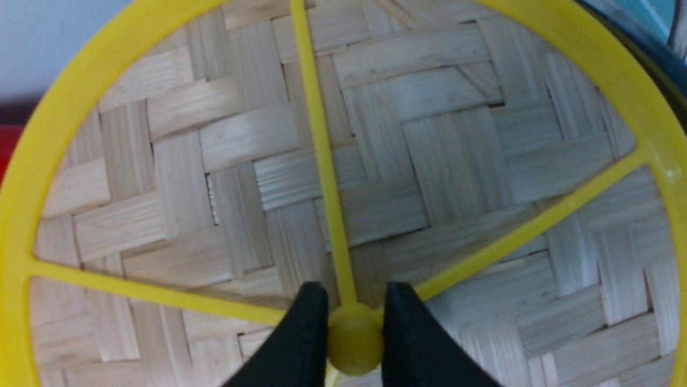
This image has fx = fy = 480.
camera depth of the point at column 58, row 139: 13.7 centimeters
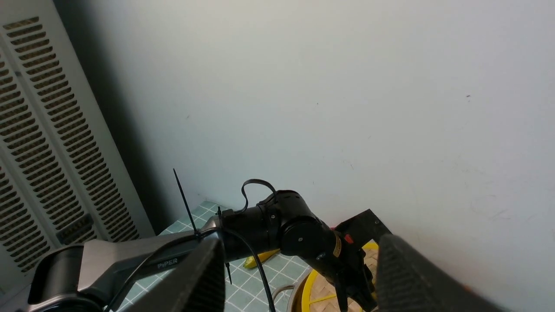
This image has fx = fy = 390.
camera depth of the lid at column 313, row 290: 68.6 centimeters
